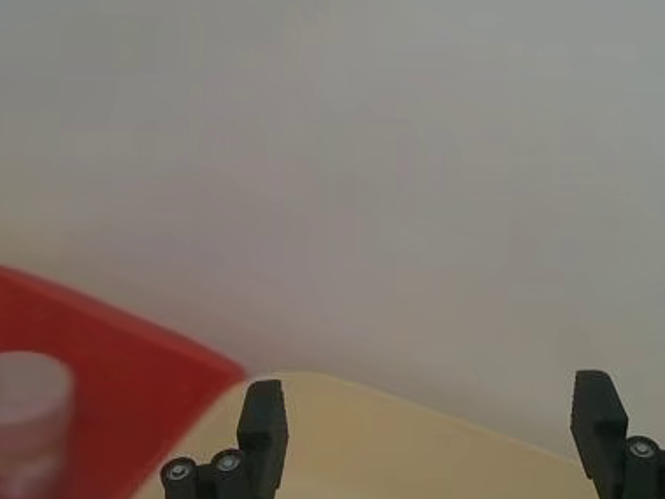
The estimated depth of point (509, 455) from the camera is 35.2 centimeters.
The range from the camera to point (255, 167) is 42.2 centimeters.
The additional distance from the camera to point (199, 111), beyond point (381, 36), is 5.6 centimeters.
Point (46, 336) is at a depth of 43.0 centimeters.
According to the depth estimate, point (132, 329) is 40.8 centimeters from the camera.
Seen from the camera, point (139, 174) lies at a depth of 45.2 centimeters.
